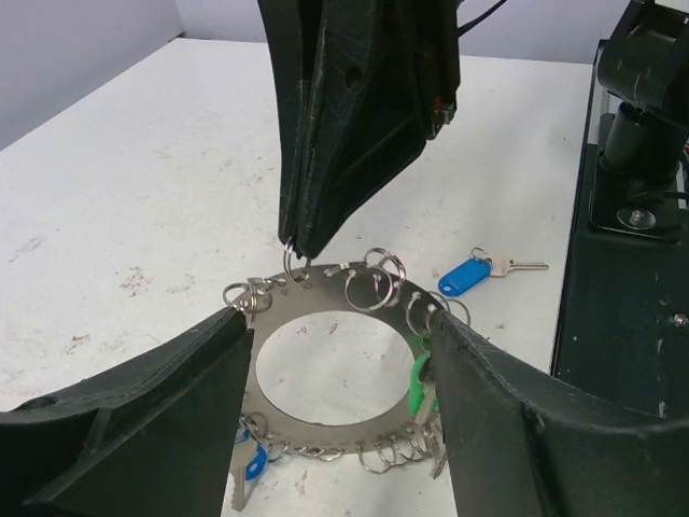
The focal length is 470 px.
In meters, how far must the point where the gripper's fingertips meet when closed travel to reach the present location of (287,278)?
0.065

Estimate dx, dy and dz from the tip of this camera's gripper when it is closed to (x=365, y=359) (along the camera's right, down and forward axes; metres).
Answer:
(0.018, 0.054, 0.187)

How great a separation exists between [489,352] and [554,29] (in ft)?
2.343

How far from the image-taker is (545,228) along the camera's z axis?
0.410m

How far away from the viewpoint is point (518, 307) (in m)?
0.353

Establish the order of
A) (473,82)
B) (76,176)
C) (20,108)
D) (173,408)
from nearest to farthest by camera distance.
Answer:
(173,408), (76,176), (473,82), (20,108)

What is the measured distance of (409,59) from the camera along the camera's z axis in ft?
0.593

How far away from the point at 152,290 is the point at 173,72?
0.480 meters

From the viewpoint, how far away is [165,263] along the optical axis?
17.01 inches

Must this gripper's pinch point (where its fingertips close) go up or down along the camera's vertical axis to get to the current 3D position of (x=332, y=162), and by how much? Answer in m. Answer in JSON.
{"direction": "up", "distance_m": 0.057}

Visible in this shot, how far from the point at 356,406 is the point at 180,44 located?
770 millimetres

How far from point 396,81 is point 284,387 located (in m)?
0.222

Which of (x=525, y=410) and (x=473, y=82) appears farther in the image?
(x=473, y=82)

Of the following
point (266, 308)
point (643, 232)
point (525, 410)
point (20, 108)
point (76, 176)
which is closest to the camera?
point (525, 410)

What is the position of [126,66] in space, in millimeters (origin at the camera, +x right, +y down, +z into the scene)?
(-380, -335, 817)

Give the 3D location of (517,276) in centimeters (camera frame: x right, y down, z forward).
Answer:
(14.1, 1.5, 37.5)

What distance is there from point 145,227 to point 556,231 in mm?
393

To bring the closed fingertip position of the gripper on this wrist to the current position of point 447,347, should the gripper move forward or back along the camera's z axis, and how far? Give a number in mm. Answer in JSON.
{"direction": "back", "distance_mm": 31}

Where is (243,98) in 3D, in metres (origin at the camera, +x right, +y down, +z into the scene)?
(-0.140, -0.223, 0.655)

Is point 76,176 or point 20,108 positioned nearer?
point 76,176

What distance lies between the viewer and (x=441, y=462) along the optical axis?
27.8cm

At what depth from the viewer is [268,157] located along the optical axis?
540mm

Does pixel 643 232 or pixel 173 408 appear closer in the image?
pixel 173 408

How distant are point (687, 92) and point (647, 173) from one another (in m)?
0.090

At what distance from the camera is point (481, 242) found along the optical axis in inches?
15.97

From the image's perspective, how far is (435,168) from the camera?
48.9cm

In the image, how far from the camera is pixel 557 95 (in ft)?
1.870
